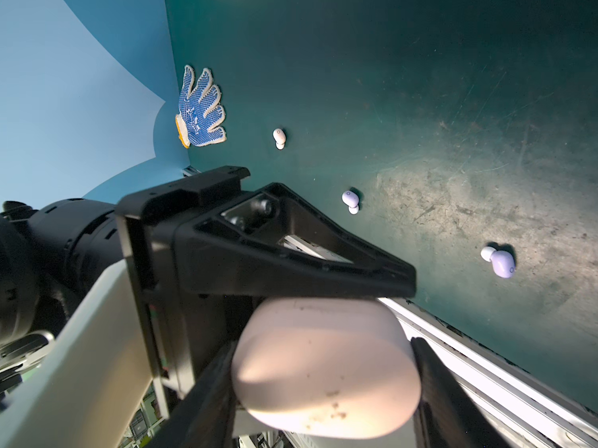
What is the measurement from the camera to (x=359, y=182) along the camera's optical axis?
0.316m

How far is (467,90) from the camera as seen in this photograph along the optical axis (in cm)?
20.4

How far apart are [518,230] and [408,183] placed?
99mm

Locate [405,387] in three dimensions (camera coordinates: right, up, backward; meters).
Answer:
(0.031, -0.044, -0.080)

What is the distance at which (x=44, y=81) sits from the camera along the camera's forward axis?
0.508m

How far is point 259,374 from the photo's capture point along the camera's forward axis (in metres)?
0.084

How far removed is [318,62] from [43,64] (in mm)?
538

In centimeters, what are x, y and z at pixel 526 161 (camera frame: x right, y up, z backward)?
(17.6, 4.5, -19.2)

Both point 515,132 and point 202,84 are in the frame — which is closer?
point 515,132

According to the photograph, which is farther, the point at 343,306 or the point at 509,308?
the point at 509,308

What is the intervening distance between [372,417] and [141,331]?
8.7cm

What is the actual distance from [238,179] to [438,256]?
0.228m

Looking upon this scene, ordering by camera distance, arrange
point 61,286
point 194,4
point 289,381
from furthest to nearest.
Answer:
point 194,4, point 61,286, point 289,381

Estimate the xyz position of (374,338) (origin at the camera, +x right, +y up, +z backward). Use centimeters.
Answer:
(2.2, -3.1, -7.9)

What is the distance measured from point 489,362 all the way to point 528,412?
48 mm

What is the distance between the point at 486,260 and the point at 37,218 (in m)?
0.337

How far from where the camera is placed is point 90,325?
0.289ft

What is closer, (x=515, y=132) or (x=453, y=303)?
(x=515, y=132)

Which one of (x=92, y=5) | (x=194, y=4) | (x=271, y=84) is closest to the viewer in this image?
(x=271, y=84)

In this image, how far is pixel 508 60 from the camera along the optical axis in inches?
7.06

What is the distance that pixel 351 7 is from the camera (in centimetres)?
25.2

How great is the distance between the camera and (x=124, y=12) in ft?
1.688

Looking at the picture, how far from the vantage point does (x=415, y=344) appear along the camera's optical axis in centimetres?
9.0
